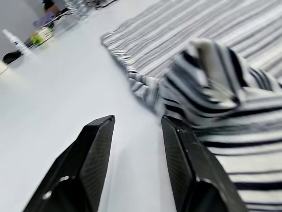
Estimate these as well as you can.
The camera sees point x=184, y=41 at a depth of 7.6 in.
Between point x=253, y=11 and point x=120, y=203, the nearer to the camera turns out to be point x=120, y=203.
Point x=215, y=8 appears at a camera distance of 8.4 in.
From point x=184, y=41 to point x=215, y=8 it is 3.5 in.
Out of point x=108, y=53 and point x=245, y=50, closest to the camera is point x=245, y=50.
